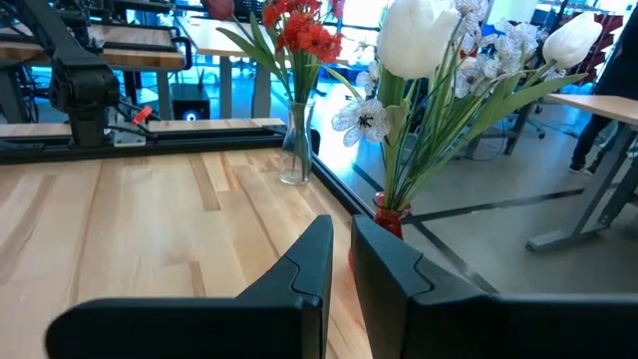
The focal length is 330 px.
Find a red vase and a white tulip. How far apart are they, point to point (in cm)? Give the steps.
Red vase: at (389, 217), depth ~ 34.2 cm
White tulip: at (422, 20), depth ~ 15.5 cm
Gap across the image ~ 12.1 cm
Depth gap = 34.2 - 15.5 = 18.7 cm
Straight-line distance = sqrt(gap across the image**2 + depth gap**2) = sqrt(12.1**2 + 18.7**2) = 22.3 cm
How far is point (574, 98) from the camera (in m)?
1.706
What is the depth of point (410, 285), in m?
0.062
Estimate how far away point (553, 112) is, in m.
4.470
